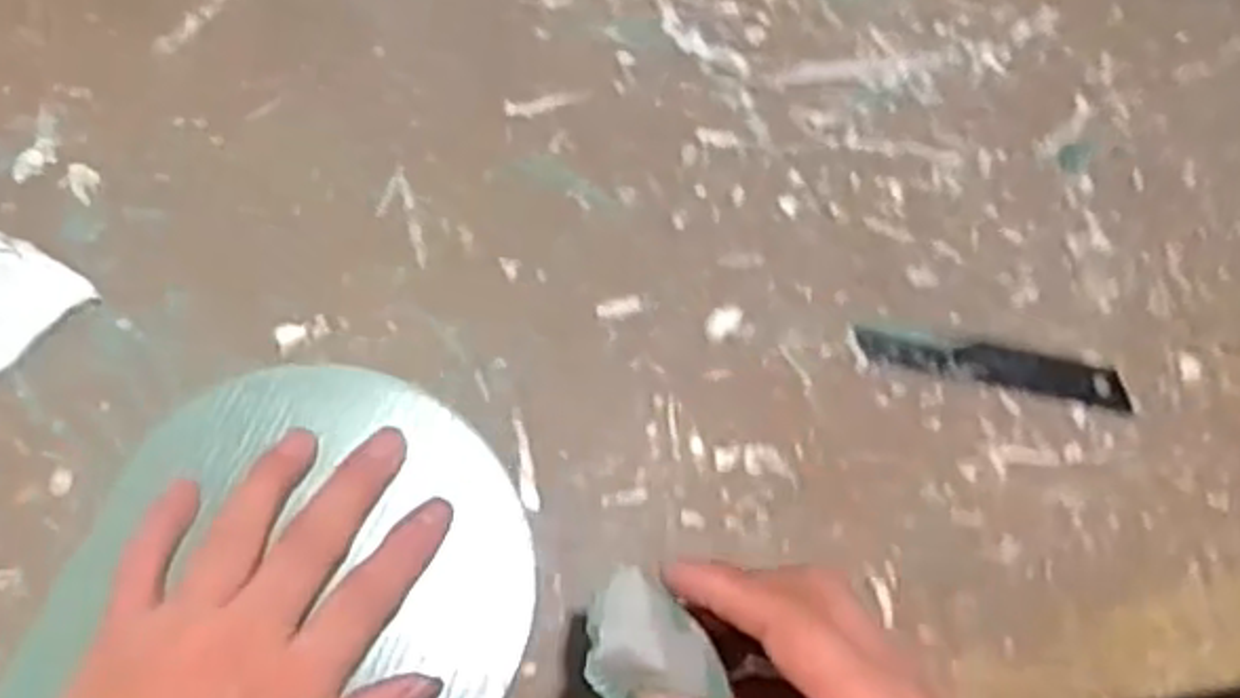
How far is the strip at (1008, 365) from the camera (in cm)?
42.9
